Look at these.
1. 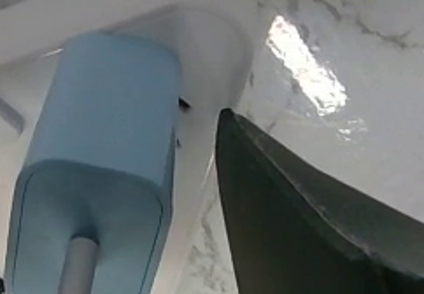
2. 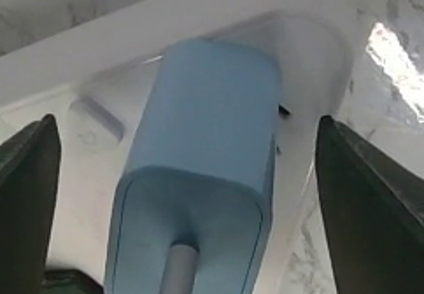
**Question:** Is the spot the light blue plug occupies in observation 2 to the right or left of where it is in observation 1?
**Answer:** Right.

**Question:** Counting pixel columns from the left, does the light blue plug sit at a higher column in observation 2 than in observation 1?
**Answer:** Yes.

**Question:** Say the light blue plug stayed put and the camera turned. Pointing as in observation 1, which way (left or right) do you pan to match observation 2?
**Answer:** Left.

